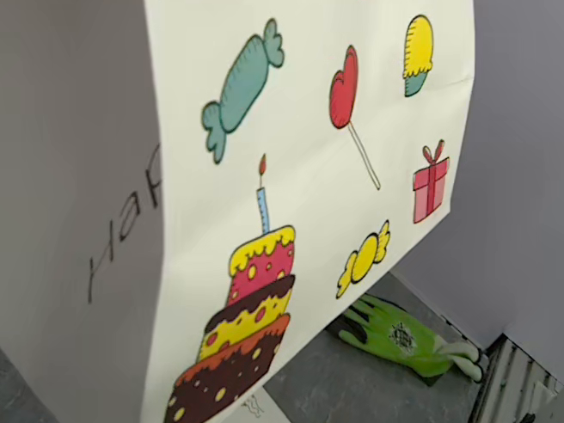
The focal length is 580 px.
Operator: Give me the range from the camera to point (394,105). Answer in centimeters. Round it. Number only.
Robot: 22
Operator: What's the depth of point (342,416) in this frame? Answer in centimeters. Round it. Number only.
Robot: 64
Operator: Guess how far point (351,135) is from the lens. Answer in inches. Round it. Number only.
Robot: 8
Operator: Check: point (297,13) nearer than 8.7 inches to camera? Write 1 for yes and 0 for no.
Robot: 1
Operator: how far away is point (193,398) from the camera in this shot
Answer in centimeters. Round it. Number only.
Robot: 16
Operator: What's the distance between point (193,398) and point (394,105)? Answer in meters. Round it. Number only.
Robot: 0.12
